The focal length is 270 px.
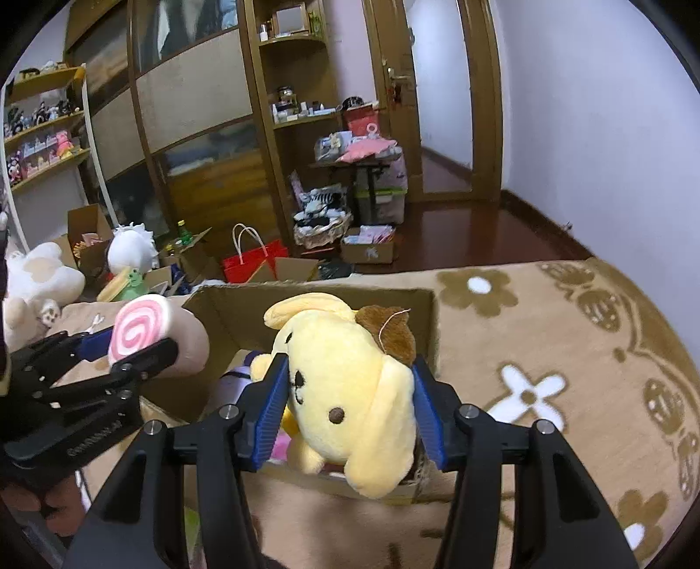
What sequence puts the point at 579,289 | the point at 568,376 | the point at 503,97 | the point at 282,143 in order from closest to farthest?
1. the point at 568,376
2. the point at 579,289
3. the point at 282,143
4. the point at 503,97

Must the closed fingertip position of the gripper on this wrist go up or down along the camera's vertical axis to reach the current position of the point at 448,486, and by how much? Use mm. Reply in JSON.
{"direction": "down", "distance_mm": 123}

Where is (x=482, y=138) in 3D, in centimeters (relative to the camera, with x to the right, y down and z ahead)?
(95.7, -109.5, 154.5)

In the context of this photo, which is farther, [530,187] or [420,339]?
[530,187]

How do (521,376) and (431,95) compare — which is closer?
(521,376)

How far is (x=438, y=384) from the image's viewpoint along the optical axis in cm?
9.1

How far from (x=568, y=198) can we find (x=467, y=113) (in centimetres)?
92.0

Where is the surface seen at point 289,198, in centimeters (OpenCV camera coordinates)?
(-29.4, -45.8, 125.8)

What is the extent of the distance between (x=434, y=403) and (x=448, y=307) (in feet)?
0.901

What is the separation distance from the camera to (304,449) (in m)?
0.099

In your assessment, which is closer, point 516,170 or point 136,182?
point 136,182

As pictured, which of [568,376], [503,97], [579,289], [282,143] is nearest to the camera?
[568,376]

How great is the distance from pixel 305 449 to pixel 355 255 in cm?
115.2

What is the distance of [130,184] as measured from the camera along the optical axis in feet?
3.893

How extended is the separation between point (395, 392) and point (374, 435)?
1.8cm

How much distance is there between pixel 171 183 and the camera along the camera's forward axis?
47.37 inches

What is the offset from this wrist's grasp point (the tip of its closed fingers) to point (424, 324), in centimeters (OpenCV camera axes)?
(6.2, -0.8, 9.1)

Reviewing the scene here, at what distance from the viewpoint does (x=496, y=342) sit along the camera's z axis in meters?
0.274

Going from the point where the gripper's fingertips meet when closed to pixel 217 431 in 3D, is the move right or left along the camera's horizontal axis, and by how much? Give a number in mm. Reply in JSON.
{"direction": "left", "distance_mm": 38}

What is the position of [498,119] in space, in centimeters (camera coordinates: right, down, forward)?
(108.0, -123.7, 144.1)

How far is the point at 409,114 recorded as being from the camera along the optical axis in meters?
1.471

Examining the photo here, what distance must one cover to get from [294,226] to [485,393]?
1183mm

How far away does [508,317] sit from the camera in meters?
0.298

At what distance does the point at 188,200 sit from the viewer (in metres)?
1.278

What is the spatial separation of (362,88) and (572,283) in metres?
1.651

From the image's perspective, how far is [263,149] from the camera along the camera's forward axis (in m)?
1.078

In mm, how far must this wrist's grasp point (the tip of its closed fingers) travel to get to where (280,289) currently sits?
134
